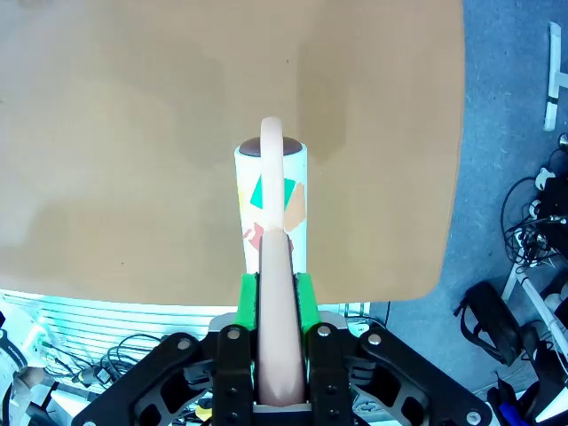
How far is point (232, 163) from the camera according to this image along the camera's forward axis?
14.35 inches

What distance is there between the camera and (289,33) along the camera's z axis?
0.291 meters

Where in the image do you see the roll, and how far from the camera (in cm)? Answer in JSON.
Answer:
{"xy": [296, 206], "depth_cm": 20.4}

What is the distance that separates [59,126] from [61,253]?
0.726 ft

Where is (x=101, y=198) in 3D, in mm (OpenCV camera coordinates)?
(-252, -28, 393)

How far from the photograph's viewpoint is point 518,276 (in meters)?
1.390

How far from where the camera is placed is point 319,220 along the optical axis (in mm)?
396

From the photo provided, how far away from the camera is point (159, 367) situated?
0.091 m

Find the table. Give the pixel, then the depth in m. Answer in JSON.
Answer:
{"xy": [106, 133], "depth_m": 0.348}

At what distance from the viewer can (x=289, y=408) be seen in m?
0.080

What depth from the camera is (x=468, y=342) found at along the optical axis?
1.645 meters

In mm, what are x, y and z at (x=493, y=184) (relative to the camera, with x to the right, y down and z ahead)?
(893, -147, 1161)

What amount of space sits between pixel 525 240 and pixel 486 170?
50.6 cm

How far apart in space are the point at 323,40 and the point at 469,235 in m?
1.304

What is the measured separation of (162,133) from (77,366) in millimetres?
860

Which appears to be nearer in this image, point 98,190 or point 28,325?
point 98,190

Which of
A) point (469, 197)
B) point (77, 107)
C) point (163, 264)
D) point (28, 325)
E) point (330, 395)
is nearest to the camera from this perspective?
point (330, 395)

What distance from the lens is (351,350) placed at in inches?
4.09

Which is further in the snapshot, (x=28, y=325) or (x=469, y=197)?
(x=469, y=197)
